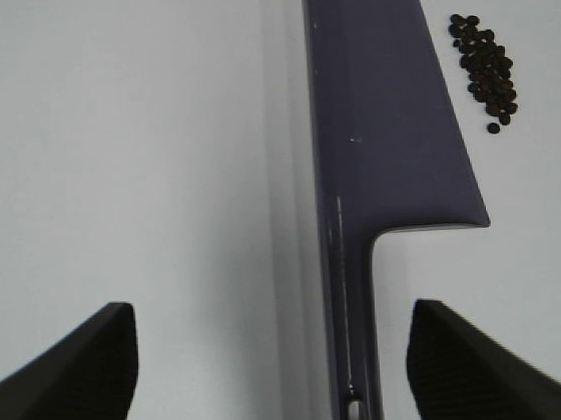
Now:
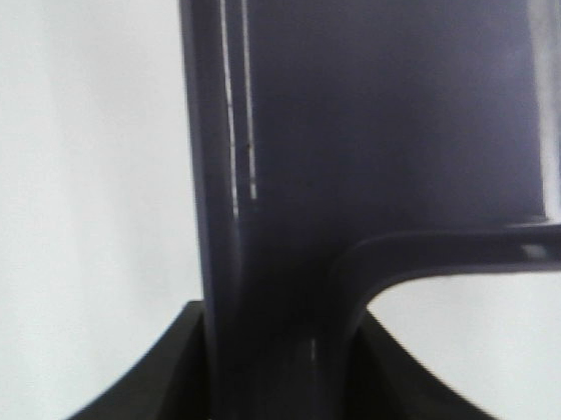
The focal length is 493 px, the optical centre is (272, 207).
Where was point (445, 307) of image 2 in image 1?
[459, 268]
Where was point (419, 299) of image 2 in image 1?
[440, 262]
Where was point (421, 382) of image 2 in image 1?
on the gripper
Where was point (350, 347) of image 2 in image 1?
on the gripper
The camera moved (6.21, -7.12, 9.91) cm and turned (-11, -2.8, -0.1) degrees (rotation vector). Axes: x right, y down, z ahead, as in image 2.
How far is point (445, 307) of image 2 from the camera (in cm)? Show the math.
Same point in image 1: (459, 268)
Lens distortion: small
With the camera's turn undone = (459, 268) rotated by (11, 2.8, 0.1) degrees = (486, 174)
Disparity in y = 174 - 307 = -133 px
Pixels from centre = 174 - 207 = -33 px
Depth = (focal length * move down - pixels from centre * move ahead) / disparity = (493 * (-7.12) - (-33) * 9.91) / (-133) = (-3510.16 - (-327.03)) / (-133) = -3183.13 / (-133) = 23.9 cm
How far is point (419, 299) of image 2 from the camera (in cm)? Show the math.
Same point in image 1: (440, 262)
Lens distortion: small
With the camera's turn undone = (440, 262) rotated by (11, 2.8, 0.1) degrees = (467, 167)
Disparity in y = 167 - 299 = -132 px
Pixels from centre = 167 - 207 = -40 px
Depth = (focal length * move down - pixels from centre * move ahead) / disparity = (493 * (-7.12) - (-40) * 9.91) / (-132) = (-3510.16 - (-396.4)) / (-132) = -3113.76 / (-132) = 23.6 cm
